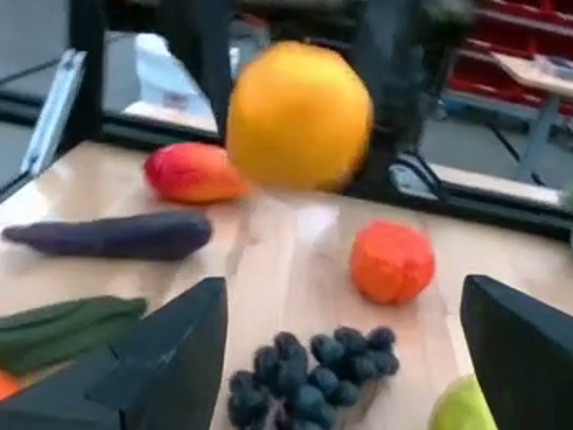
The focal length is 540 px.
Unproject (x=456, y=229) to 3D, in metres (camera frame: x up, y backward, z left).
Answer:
(-0.017, -0.621, -0.199)

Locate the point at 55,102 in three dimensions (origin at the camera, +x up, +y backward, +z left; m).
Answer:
(0.122, -0.577, 0.251)

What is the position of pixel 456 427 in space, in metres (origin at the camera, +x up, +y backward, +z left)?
(-0.115, -0.289, -0.093)

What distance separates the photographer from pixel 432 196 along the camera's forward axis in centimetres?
64.3

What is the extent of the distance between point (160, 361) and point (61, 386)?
12 millimetres

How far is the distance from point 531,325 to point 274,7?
0.20 metres

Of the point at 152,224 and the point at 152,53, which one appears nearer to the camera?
the point at 152,224

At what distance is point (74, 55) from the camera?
592mm

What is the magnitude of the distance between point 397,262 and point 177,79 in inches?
77.70

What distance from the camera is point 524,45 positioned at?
3594 mm

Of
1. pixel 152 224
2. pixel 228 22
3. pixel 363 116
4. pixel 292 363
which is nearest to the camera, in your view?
pixel 363 116

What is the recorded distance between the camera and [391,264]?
0.44m

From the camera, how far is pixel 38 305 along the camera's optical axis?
38.2cm

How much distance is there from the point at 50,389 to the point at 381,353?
31.0 cm

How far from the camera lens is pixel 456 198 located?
65.5cm

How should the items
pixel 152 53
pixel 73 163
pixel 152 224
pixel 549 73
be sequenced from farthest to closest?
pixel 549 73 > pixel 152 53 > pixel 73 163 > pixel 152 224

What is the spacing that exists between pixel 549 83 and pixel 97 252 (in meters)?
2.35

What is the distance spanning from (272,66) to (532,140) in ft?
9.14

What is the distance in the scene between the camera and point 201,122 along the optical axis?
0.72m

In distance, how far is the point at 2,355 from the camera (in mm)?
310

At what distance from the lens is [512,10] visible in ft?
11.53

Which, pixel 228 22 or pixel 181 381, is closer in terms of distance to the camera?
pixel 181 381

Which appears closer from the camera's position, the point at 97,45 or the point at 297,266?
the point at 297,266
